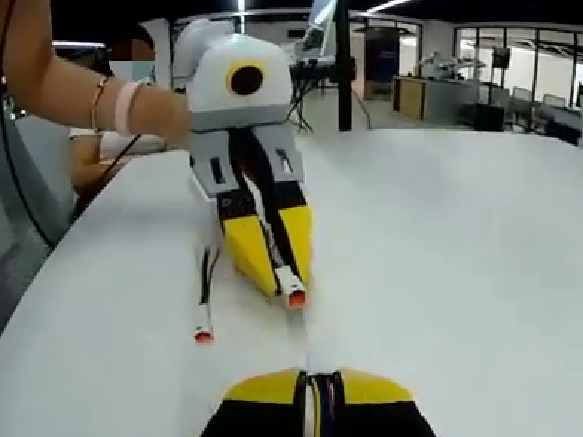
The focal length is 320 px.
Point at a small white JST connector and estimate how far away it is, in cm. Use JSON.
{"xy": [293, 289], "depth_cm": 16.7}
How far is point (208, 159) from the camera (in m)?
0.204
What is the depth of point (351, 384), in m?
0.099
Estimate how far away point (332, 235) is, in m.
0.269
